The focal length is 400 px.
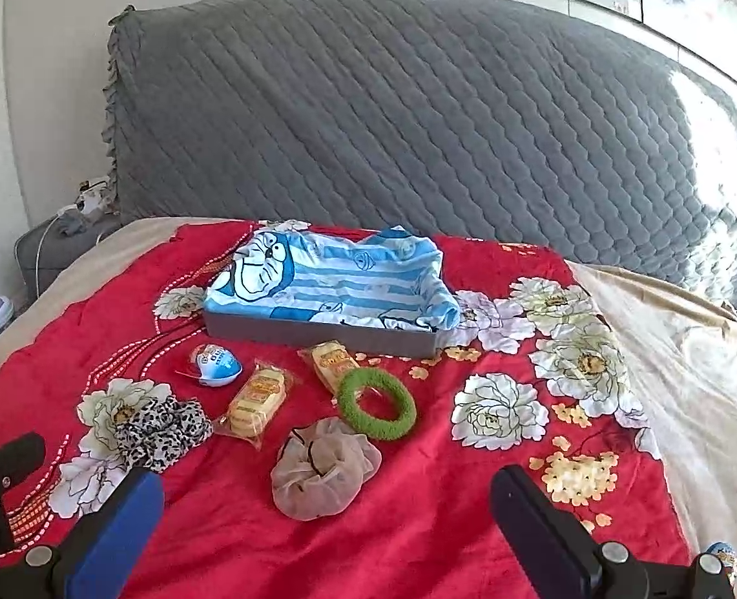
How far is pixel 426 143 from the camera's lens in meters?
0.809

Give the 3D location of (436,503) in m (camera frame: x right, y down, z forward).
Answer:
(0.062, 0.172, 0.304)

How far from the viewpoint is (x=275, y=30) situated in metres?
0.738

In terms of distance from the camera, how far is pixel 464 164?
32.14 inches

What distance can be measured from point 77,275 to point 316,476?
0.674 metres

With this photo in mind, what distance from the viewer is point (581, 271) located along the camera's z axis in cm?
74.6

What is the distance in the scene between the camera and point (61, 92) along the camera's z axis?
108.3 cm

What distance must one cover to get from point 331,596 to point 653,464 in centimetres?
33.8

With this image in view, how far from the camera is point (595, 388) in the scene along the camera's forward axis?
1.352 ft

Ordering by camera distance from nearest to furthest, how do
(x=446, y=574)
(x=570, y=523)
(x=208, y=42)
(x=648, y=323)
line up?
(x=570, y=523)
(x=446, y=574)
(x=648, y=323)
(x=208, y=42)

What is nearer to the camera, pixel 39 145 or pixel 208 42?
pixel 208 42

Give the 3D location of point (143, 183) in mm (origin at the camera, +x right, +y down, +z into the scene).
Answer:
(-569, -322, 881)

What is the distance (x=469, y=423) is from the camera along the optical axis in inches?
14.79

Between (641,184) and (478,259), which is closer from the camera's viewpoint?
(478,259)

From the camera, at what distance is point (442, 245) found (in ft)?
2.424

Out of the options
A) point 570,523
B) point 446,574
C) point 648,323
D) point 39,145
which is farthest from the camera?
point 39,145

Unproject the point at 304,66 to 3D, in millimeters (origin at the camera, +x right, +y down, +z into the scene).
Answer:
(-127, -524, 768)

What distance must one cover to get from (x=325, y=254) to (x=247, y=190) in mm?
350

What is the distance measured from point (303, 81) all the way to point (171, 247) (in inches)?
18.16

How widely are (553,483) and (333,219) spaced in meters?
0.727

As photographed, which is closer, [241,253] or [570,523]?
[570,523]

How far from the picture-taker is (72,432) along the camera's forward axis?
32.6cm

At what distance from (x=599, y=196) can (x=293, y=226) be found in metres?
0.699
